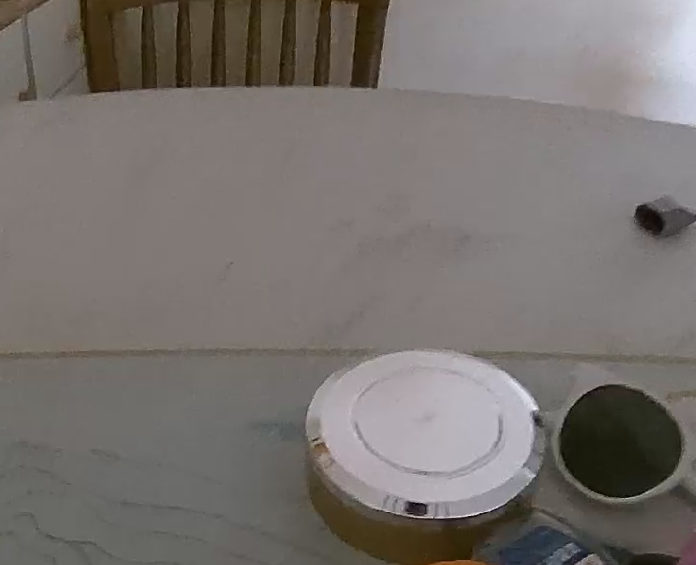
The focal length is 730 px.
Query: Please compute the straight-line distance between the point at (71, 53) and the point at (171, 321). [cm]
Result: Roughly 80.8 cm.
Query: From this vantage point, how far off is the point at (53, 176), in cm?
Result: Roughly 41.2 cm.
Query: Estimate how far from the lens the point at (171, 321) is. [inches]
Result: Roughly 11.7 in.
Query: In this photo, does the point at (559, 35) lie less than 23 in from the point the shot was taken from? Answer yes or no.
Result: No.
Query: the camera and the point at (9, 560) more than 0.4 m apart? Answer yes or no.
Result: No.
